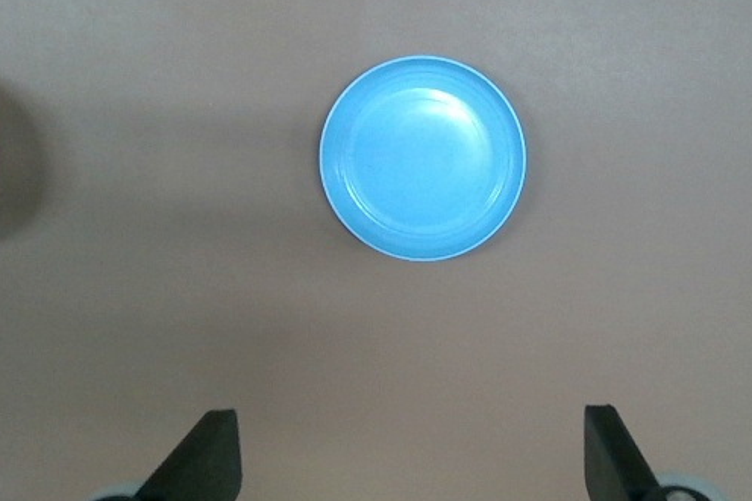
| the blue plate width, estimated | 20 cm |
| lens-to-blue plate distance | 57 cm |
